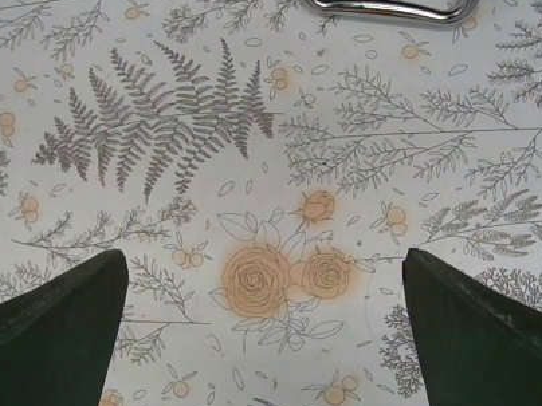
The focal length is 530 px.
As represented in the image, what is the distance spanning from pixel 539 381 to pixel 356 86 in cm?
25.4

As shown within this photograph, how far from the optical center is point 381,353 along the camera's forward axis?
0.294m

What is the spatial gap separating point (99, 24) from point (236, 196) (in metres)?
0.146

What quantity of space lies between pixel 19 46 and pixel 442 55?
0.889ft

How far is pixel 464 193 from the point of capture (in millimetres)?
296

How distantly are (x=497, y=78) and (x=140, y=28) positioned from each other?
22.0 centimetres

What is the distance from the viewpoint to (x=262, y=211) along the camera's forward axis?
0.312 meters

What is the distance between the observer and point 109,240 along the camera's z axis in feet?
1.062

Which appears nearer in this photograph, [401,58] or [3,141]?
[401,58]

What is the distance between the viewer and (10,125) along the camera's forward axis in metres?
0.342

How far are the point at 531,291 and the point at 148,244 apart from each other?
0.220 metres

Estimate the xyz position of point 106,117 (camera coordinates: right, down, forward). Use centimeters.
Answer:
(-10.4, -5.4, 33.2)

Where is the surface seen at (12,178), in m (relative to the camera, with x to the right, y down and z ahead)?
(-0.167, -0.016, 0.337)

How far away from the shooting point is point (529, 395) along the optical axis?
0.260 ft

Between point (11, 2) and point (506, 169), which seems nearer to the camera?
point (506, 169)

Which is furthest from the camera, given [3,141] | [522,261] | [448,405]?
[3,141]

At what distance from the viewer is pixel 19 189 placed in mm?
336

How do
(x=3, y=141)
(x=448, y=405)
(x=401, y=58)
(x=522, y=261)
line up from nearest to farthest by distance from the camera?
(x=448, y=405) < (x=522, y=261) < (x=401, y=58) < (x=3, y=141)

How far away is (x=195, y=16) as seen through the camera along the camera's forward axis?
1.083ft

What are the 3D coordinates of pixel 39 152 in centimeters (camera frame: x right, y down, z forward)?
(-14.9, -3.3, 33.6)

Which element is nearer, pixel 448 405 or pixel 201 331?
pixel 448 405

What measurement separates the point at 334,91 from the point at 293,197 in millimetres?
68

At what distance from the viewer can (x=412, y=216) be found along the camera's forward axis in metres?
0.299
